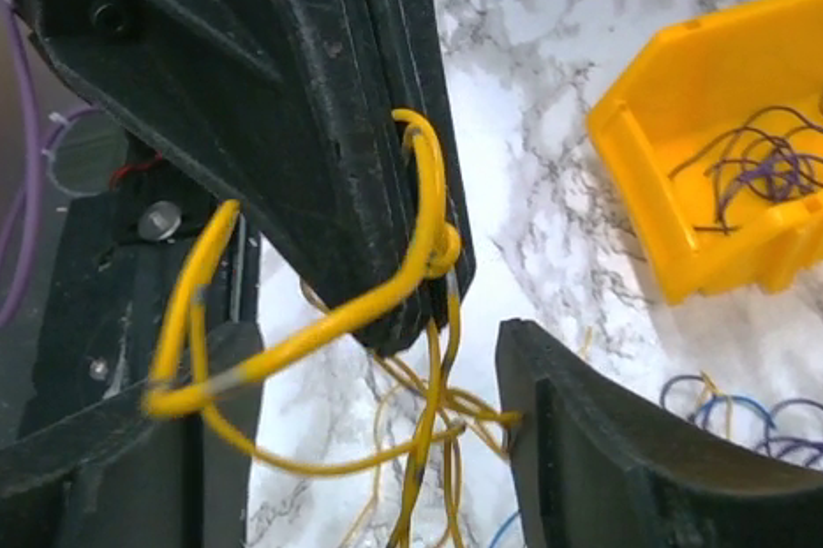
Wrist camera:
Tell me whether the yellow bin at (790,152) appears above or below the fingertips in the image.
above
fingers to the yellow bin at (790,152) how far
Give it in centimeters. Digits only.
31.1
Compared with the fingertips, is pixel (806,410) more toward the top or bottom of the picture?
bottom
